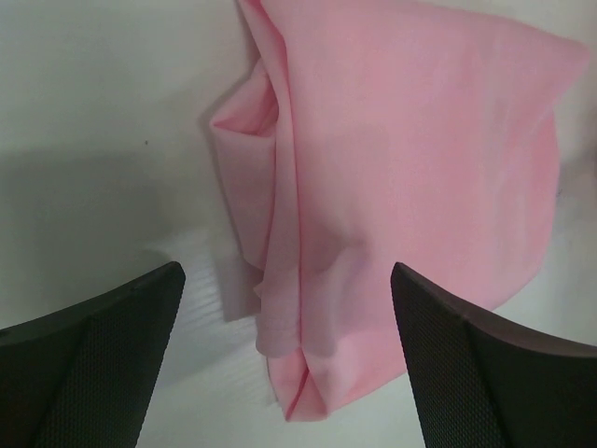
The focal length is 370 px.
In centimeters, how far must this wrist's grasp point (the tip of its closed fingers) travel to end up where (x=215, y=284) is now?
3.5

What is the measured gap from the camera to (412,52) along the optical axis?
0.163 meters

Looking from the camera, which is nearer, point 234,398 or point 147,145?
point 147,145

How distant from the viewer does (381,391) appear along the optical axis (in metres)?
0.263

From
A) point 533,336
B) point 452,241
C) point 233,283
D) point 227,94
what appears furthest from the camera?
point 452,241

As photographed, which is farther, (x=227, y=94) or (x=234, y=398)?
(x=234, y=398)

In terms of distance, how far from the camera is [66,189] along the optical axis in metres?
0.122

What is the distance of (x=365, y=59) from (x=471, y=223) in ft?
0.365

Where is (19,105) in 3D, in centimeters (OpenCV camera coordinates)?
(-8.5, -3.7, 11.0)

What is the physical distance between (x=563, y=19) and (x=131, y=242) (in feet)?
1.236

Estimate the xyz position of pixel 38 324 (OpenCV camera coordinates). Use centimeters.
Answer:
(-6.0, 2.2, 8.4)

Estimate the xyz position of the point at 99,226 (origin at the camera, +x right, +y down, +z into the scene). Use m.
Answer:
(-0.071, 0.000, 0.130)

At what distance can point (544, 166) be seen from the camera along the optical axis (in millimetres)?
241

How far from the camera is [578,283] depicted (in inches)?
19.55

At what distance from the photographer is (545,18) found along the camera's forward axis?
0.286 metres

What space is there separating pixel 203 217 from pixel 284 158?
0.044 metres

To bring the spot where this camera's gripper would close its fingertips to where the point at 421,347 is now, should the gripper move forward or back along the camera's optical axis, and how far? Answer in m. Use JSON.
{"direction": "back", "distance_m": 0.038}

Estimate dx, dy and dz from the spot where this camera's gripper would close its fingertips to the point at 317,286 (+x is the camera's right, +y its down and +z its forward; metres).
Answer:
(0.014, 0.009, 0.008)

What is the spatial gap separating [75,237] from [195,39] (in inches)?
3.31

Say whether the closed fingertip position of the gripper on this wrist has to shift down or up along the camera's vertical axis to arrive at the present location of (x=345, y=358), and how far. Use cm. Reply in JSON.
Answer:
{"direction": "down", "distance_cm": 4.8}

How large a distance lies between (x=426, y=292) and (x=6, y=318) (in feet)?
0.446

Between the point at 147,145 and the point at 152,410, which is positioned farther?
the point at 152,410

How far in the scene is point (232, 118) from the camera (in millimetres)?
139

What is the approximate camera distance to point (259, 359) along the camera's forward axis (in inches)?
7.42

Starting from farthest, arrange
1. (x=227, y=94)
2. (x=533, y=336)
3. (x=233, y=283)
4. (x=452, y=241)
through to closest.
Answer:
1. (x=452, y=241)
2. (x=233, y=283)
3. (x=227, y=94)
4. (x=533, y=336)

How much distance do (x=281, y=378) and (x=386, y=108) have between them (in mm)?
144

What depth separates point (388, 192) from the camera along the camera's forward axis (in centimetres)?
16.9
